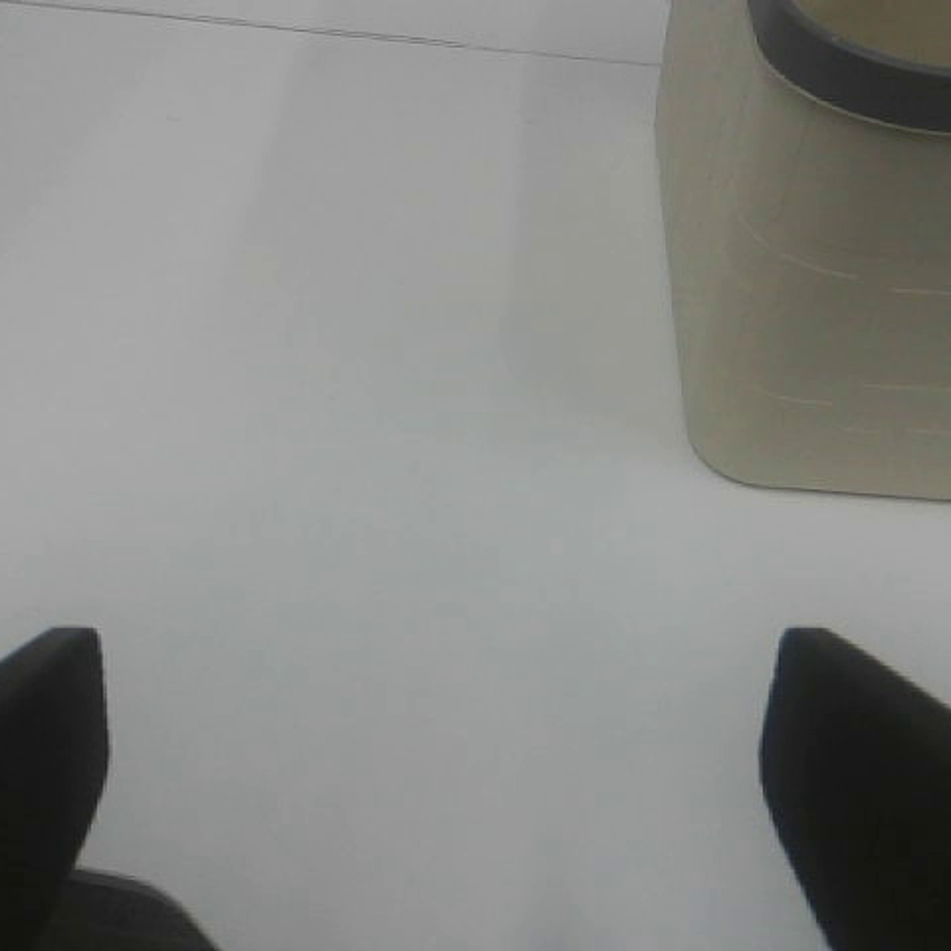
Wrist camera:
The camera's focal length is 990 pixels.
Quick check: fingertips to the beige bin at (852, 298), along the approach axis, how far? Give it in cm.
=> Around 23.8 cm
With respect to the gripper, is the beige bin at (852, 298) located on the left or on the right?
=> Right
